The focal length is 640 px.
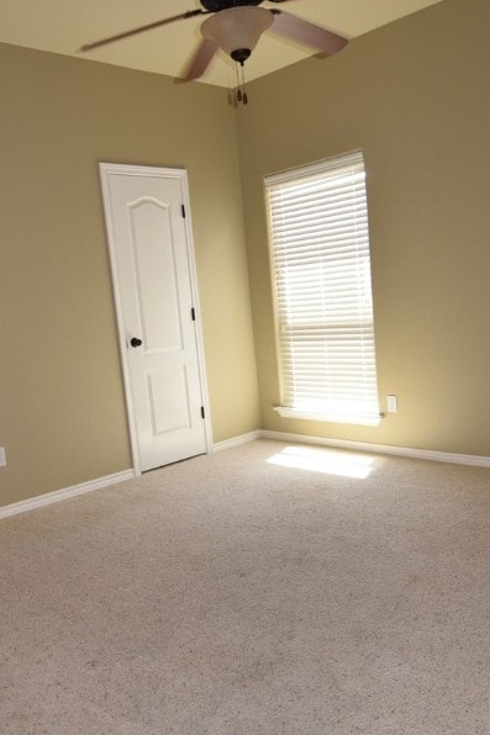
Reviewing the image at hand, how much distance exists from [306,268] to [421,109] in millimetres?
1310

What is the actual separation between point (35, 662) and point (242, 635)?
2.47 ft

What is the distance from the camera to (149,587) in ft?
9.06

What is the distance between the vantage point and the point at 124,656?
2.23 meters

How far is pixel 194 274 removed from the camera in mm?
4882

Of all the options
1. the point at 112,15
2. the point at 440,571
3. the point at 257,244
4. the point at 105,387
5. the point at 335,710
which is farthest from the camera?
the point at 257,244

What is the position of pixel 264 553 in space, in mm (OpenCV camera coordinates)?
(95, 896, 3057)

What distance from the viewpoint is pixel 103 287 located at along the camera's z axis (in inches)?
171

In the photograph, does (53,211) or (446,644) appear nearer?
(446,644)

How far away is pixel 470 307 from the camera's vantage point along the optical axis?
4.03 m

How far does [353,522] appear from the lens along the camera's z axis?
335 centimetres

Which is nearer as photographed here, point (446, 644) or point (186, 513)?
point (446, 644)

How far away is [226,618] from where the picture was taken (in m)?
2.46

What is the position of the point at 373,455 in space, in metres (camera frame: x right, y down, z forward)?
(0.92, 0.63, 4.59)

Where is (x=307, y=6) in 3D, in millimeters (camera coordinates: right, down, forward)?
(354, -2049, 3734)

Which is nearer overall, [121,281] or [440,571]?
[440,571]

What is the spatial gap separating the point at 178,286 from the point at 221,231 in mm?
648

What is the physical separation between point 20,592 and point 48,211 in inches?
93.6

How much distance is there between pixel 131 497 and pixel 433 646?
2.35m

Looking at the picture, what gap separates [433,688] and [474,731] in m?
0.20

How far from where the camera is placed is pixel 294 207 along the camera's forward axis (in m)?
4.87

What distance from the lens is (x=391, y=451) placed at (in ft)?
14.9

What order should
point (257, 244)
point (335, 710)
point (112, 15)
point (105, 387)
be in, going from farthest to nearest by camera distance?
point (257, 244)
point (105, 387)
point (112, 15)
point (335, 710)
